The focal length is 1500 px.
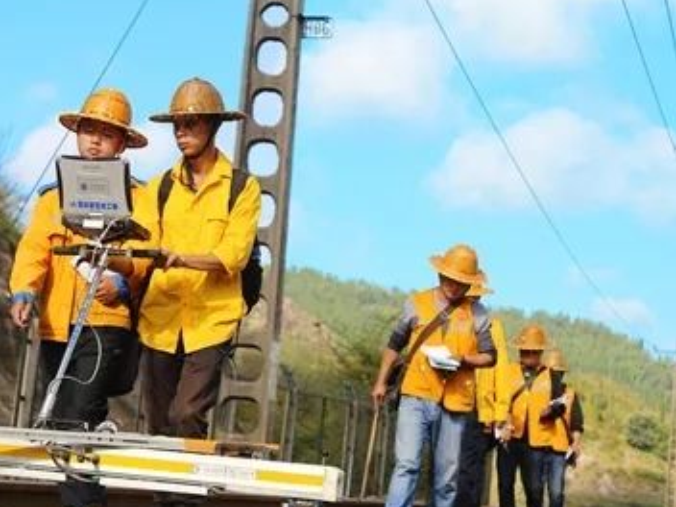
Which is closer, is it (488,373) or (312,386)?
(488,373)

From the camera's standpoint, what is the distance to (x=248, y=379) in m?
17.1

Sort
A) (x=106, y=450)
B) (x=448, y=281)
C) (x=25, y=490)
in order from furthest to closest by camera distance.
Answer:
1. (x=448, y=281)
2. (x=25, y=490)
3. (x=106, y=450)

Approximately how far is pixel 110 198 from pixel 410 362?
3.69 metres

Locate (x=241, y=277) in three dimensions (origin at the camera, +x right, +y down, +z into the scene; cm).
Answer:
(-50, 12, 775)

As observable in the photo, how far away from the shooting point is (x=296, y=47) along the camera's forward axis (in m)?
17.4

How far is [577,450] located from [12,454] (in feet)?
39.9

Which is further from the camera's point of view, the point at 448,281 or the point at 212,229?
the point at 448,281

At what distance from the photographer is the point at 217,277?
7599 mm

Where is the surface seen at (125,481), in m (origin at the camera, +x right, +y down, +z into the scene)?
(-0.96, 1.03, 6.70)

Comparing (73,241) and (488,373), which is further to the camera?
(488,373)

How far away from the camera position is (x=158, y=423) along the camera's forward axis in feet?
26.1

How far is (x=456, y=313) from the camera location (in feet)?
33.9

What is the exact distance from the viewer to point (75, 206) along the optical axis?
7054 millimetres

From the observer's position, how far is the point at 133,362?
7.64 m

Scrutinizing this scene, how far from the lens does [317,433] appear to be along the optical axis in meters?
25.9

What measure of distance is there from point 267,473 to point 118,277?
1374 millimetres

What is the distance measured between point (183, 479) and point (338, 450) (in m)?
21.5

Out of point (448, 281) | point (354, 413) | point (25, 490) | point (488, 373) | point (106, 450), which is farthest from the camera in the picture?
point (354, 413)

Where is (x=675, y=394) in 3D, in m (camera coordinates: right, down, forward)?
(15.48, 6.51, 69.80)

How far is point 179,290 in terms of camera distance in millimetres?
7574

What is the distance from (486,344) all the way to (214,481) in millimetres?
4093

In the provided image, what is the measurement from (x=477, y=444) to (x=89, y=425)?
7777 mm
